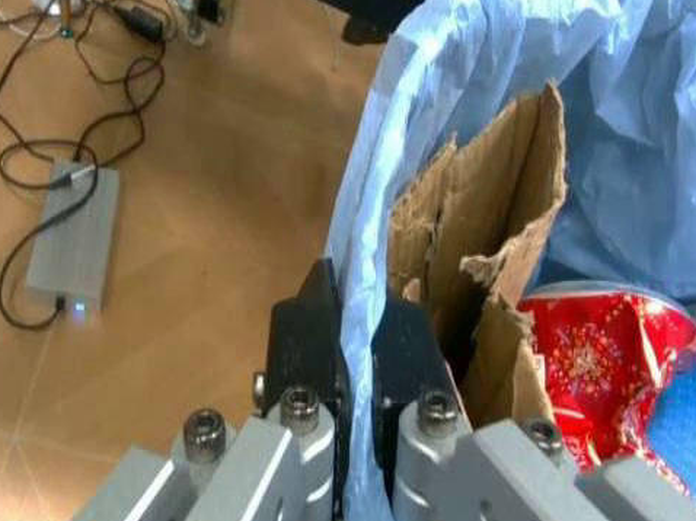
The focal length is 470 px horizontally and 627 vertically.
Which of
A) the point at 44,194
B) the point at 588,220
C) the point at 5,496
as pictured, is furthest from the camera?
the point at 44,194

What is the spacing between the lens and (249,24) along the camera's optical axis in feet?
4.958

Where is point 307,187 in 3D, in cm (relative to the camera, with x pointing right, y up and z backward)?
(-11.1, 14.8, -128.8)

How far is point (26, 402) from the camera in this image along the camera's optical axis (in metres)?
0.783

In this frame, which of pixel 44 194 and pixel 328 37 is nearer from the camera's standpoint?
pixel 44 194

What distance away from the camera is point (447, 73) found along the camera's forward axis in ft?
0.401

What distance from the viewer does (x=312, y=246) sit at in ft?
3.923

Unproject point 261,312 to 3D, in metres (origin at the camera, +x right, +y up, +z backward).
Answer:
(-0.196, -0.089, -1.050)

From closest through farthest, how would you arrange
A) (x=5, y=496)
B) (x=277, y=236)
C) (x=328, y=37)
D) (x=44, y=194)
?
(x=5, y=496) → (x=44, y=194) → (x=277, y=236) → (x=328, y=37)

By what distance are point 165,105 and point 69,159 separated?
277 millimetres

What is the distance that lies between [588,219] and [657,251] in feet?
0.077

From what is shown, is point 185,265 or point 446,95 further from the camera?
point 185,265

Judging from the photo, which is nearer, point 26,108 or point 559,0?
point 559,0

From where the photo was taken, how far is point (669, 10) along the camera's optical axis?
0.148 metres

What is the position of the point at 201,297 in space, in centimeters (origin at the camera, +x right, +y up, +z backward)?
(-32.2, -6.2, -101.2)

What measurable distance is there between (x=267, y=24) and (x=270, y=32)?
0.115 ft

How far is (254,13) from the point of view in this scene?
1.547 m

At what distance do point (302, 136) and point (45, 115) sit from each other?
2.157 feet

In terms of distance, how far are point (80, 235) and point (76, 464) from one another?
35.3cm

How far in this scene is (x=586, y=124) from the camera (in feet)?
0.550

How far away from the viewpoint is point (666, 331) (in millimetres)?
138

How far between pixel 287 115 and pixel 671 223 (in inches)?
50.54

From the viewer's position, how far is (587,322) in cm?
14.9
